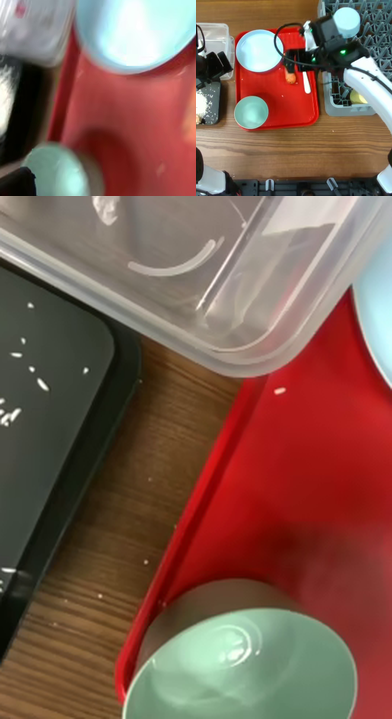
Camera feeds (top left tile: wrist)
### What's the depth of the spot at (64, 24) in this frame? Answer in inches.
14.0

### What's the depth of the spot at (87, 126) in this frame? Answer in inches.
13.6

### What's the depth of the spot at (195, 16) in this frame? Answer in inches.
9.8

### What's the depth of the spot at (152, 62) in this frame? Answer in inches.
11.1

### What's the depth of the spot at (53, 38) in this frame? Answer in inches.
13.9

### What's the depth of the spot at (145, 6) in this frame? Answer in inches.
11.6

